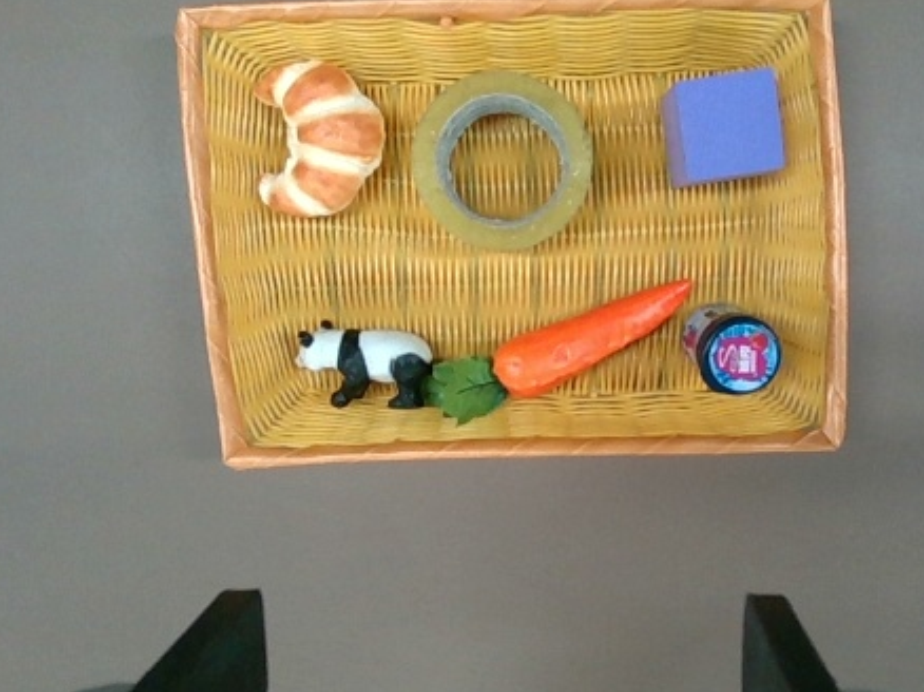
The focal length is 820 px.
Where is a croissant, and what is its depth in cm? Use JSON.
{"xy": [334, 125], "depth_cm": 50.1}
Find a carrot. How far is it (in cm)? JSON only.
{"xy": [551, 355], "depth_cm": 53.4}
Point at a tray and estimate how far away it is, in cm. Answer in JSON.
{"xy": [756, 241], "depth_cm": 55.5}
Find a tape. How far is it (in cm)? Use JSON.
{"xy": [486, 93], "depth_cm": 50.0}
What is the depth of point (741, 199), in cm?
55.2
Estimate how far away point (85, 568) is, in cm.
58.2
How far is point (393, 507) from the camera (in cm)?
58.0
